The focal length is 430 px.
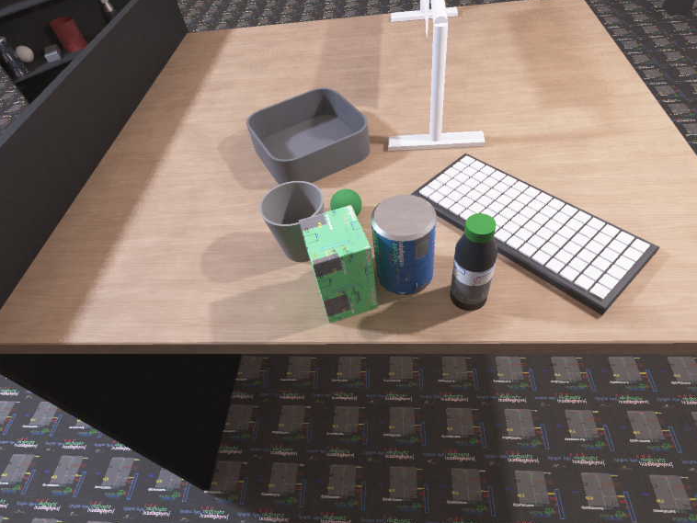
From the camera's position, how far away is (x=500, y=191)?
619 mm

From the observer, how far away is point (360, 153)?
0.72m

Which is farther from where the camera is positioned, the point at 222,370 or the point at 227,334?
the point at 222,370

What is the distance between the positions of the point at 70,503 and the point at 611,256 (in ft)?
4.98

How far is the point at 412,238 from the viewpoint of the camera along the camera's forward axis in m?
0.46

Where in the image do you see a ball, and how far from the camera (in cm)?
(346, 199), 60.6 cm

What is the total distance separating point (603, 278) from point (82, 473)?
149.5cm

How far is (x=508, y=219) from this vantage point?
1.921 ft

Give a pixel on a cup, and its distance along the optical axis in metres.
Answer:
(289, 210), 0.604 metres

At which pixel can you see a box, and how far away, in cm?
(340, 262), 45.1 cm

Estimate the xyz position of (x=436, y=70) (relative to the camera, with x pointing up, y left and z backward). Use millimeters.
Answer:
(280, -129, -627)

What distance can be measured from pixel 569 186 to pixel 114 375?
0.88m

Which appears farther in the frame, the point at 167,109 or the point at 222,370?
the point at 222,370

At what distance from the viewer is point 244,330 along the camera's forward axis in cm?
53.9

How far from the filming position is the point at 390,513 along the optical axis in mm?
1128

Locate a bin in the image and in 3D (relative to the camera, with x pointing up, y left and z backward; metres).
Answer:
[309, 132], at (0.239, 0.073, -0.795)

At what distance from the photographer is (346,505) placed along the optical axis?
115.2 cm

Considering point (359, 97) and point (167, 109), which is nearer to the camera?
point (359, 97)

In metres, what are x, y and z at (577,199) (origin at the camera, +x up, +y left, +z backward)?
(0.089, -0.330, -0.613)

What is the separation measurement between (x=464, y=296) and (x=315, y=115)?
500mm

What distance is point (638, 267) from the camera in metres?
0.51
